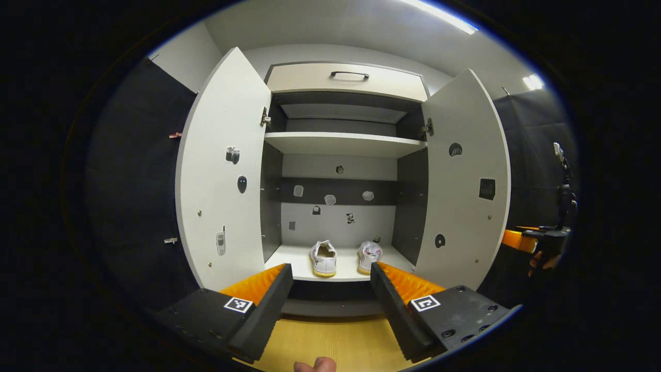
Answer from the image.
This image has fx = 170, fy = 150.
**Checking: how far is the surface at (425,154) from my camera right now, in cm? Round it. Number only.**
43

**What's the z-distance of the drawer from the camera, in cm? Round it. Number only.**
40

